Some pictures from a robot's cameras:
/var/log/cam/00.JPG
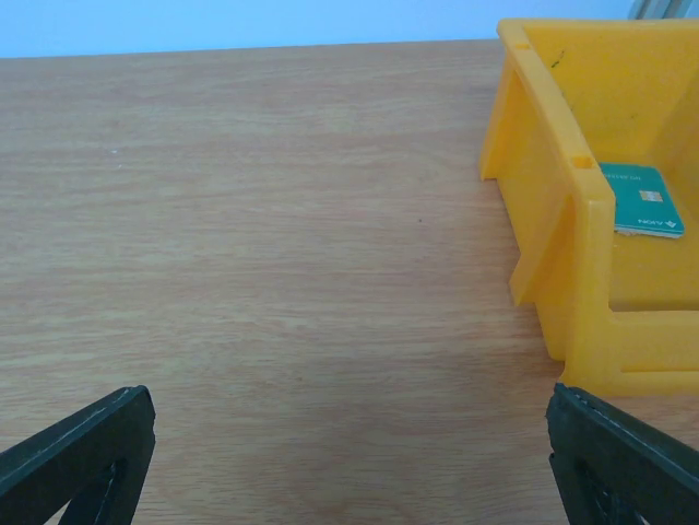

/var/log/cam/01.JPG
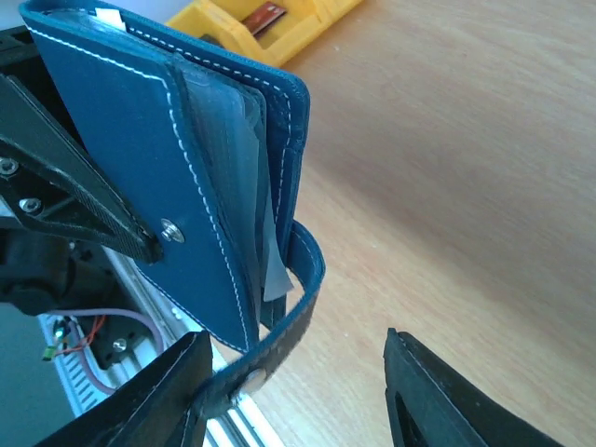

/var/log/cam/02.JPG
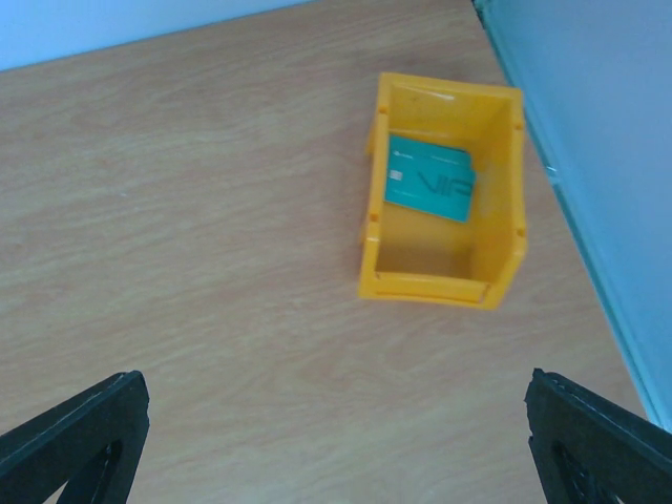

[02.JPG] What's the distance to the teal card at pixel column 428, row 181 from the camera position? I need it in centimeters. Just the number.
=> 39.4
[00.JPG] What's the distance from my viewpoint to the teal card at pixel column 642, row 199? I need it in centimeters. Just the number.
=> 23.7
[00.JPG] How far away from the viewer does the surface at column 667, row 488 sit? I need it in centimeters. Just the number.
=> 6.0
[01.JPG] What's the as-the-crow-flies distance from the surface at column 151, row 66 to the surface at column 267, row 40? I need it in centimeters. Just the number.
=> 58.6
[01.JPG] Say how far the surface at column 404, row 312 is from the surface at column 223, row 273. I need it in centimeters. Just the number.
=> 29.9
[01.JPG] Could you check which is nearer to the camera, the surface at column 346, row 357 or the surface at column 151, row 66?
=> surface at column 151, row 66
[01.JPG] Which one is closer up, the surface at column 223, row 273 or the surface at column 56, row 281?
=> surface at column 223, row 273
